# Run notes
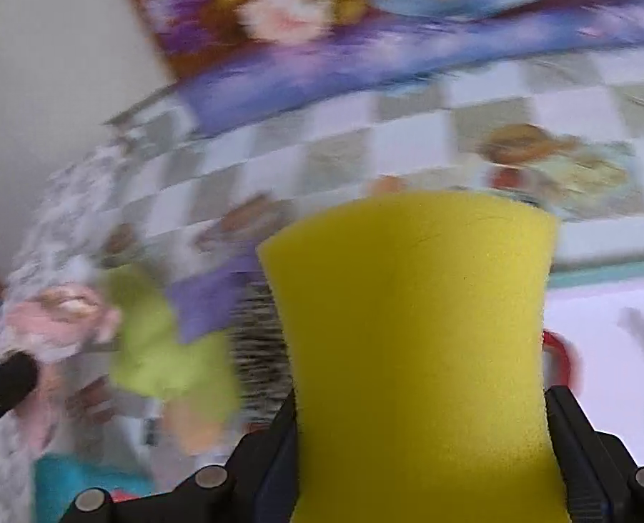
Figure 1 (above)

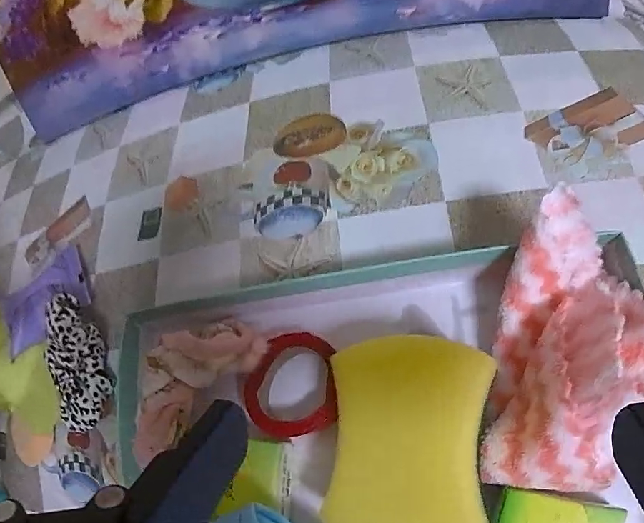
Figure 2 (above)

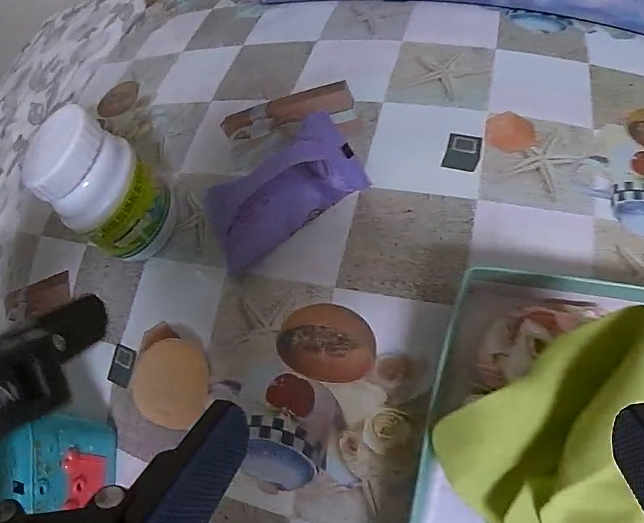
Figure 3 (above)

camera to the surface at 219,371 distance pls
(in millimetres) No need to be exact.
232 mm
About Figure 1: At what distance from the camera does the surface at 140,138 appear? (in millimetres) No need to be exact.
553 mm
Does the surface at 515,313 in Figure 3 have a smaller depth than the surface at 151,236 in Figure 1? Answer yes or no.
yes
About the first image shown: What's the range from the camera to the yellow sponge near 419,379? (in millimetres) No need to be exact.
83 mm
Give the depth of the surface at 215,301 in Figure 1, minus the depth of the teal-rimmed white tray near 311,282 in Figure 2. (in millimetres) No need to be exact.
89 mm
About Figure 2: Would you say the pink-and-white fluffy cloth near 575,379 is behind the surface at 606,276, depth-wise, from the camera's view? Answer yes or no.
no
